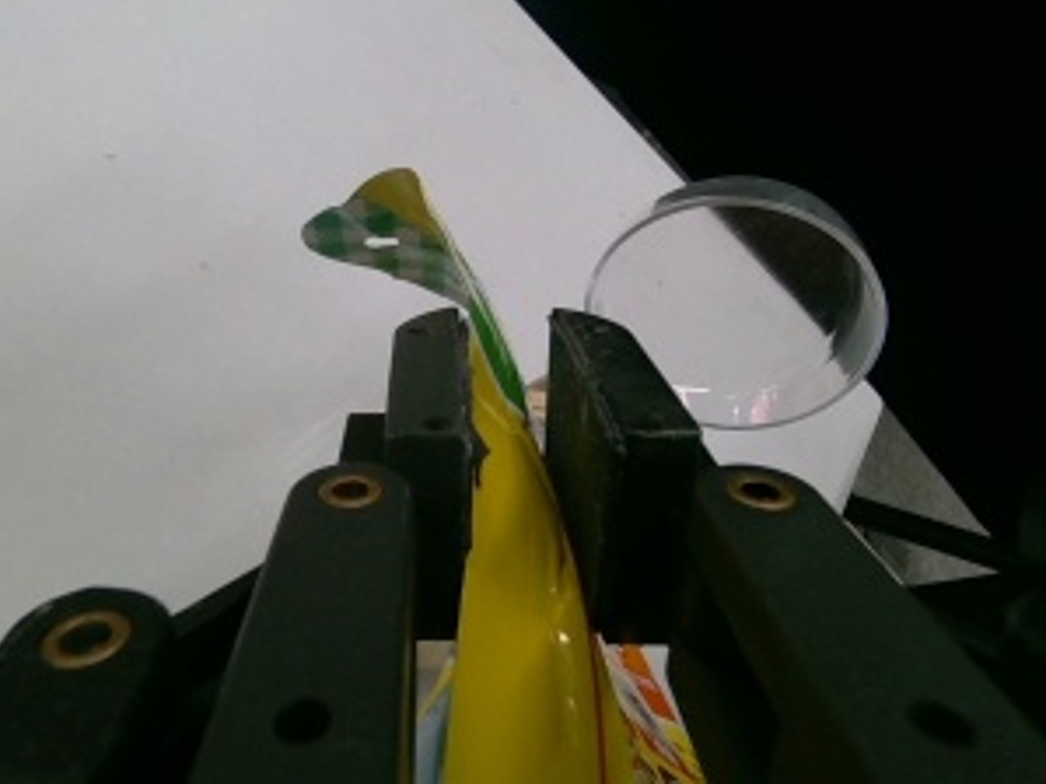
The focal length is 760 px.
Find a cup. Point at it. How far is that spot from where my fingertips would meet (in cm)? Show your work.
Where the fingertips would meet: pixel (499, 407), depth: about 11.2 cm
Cup: pixel (736, 281), depth: about 21.1 cm
Forward = object depth - fingertip depth = 21.1 - 11.2 = 9.9 cm
Right of the fingertips: about 7.6 cm
Down from the fingertips: about -2.9 cm
Total distance = sqrt(forward^2 + right^2 + down^2) = sqrt(9.9^2 + 7.6^2 + (-2.9)^2) = 12.8 cm
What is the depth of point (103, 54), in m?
0.32
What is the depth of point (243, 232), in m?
0.32
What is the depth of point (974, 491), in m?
1.26
